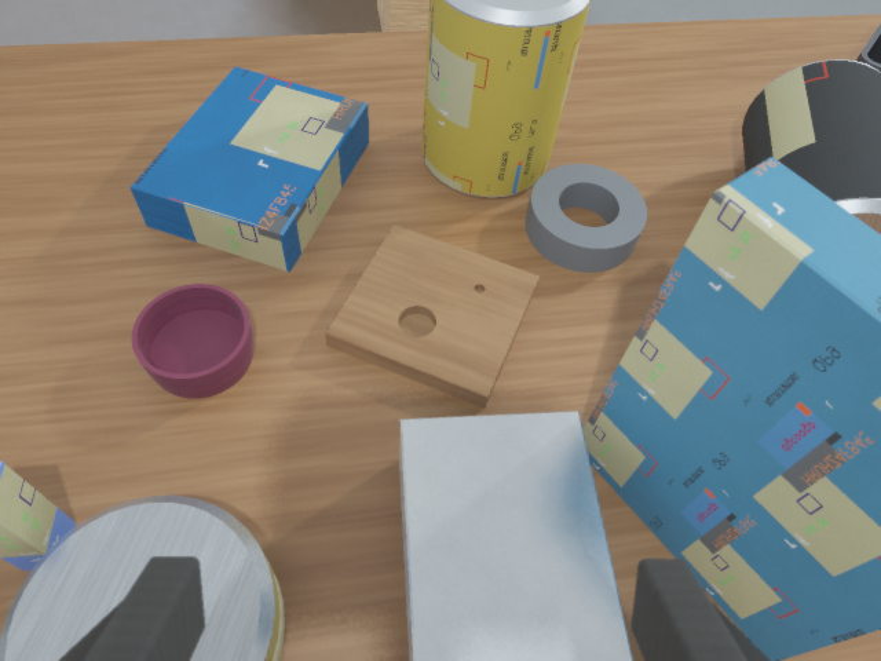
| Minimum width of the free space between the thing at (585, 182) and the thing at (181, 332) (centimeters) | 15.1 |
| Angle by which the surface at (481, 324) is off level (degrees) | 0 |
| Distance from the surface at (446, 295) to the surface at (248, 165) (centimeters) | 12.0 |
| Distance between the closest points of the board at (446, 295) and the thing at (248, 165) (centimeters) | 3.7 |
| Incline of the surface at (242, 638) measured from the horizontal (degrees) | 0 |
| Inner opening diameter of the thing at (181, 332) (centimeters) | 4.5 |
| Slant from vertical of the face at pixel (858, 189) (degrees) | 73 |
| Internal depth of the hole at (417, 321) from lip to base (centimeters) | 0.7 |
